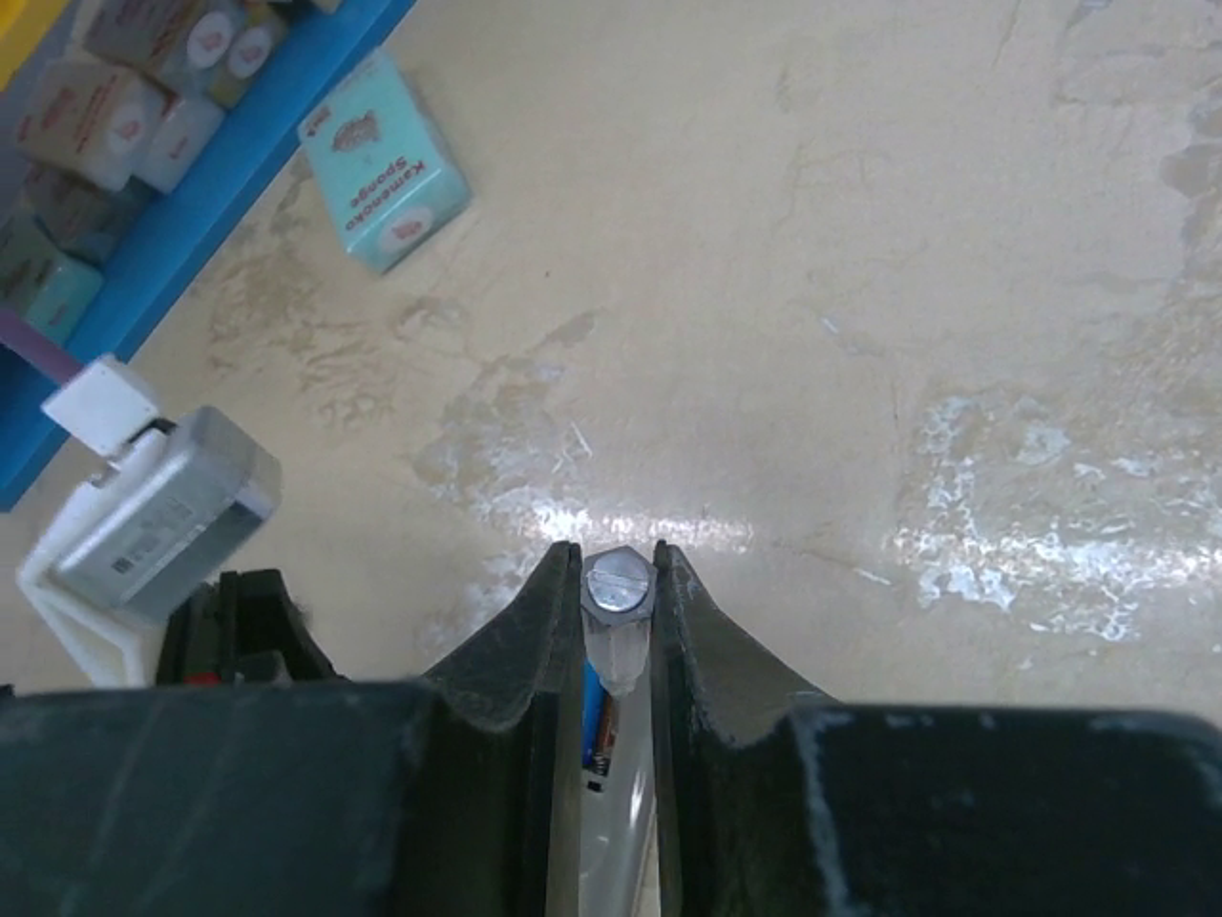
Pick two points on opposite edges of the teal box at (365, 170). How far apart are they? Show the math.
Actual size ≈ 7.2 cm
Opposite edges: (324, 197), (434, 127)
Apparent size = √((434 − 324)² + (197 − 127)²) = 130 px
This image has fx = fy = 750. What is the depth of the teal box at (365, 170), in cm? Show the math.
Distance from the camera = focal length × actual size / apparent size = 750 × 7.2 / 130 = 41.5 cm
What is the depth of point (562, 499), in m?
0.328
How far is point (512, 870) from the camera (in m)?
0.063
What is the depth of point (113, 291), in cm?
50.2
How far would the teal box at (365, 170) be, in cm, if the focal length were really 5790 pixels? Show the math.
Distance from the camera = focal length × actual size / apparent size = 5790 × 7.2 / 130 = 320.7 cm
